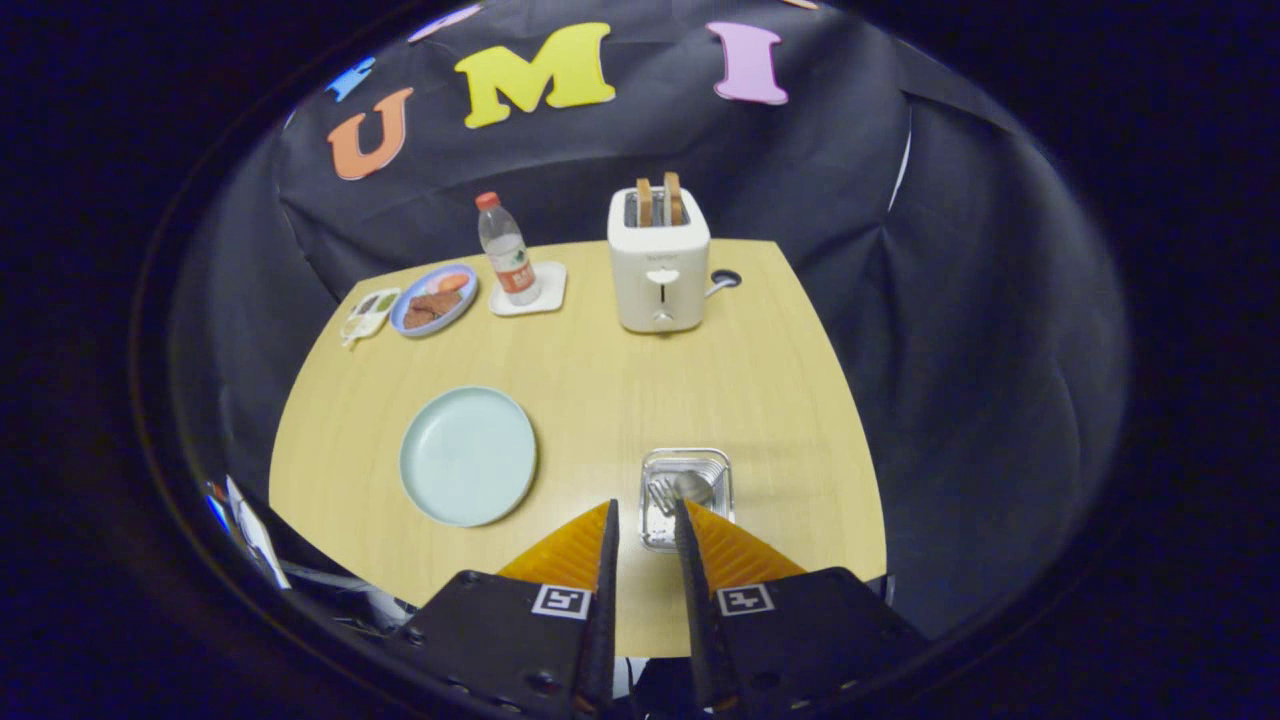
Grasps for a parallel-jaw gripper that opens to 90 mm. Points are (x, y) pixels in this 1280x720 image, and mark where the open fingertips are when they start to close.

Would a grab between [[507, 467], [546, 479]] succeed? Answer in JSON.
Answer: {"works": true}

